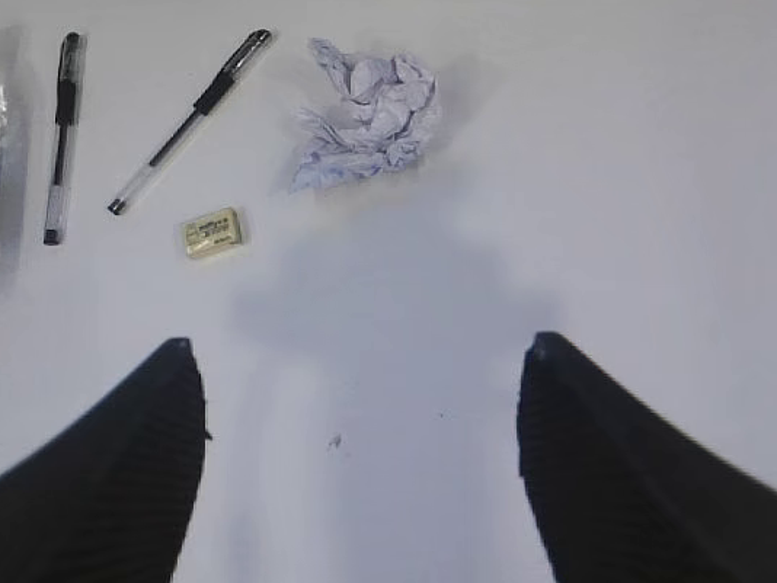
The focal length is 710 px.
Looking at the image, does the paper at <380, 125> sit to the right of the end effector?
yes

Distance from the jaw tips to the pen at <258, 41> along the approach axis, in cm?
36.4 cm

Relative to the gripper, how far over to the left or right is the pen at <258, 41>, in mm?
left by 55 mm

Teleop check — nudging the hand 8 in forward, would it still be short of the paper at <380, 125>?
yes

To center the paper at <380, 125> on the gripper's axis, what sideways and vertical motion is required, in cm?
right by 1.9 cm, then down by 5.0 cm

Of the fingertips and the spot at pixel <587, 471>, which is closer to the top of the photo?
the fingertips

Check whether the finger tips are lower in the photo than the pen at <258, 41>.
yes

